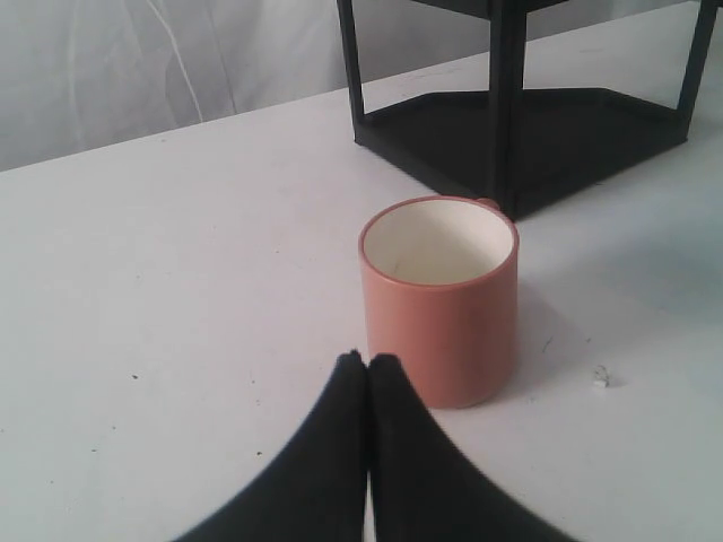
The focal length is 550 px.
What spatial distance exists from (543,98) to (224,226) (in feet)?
1.213

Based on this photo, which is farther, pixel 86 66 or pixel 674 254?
pixel 86 66

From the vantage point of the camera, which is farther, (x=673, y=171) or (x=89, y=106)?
(x=89, y=106)

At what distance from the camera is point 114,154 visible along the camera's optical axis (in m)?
0.656

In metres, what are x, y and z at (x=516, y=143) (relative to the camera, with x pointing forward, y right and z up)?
(0.373, 0.105, 0.068)

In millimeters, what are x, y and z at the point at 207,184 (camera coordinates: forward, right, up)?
(558, -154, 62)

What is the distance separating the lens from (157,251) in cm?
45.8

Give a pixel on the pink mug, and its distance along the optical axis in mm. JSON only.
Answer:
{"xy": [441, 298], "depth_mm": 250}

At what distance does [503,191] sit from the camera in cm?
39.8

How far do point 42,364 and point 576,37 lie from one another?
78.8 centimetres

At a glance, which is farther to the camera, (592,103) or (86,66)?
(86,66)

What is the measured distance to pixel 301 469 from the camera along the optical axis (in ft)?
0.244

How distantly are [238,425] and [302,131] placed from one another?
426mm

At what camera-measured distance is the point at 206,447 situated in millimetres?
290

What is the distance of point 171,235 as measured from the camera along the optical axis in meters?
0.480

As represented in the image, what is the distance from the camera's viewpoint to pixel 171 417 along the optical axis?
0.309 metres

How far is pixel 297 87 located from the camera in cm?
81.0

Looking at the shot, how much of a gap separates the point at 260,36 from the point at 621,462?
68.3 centimetres
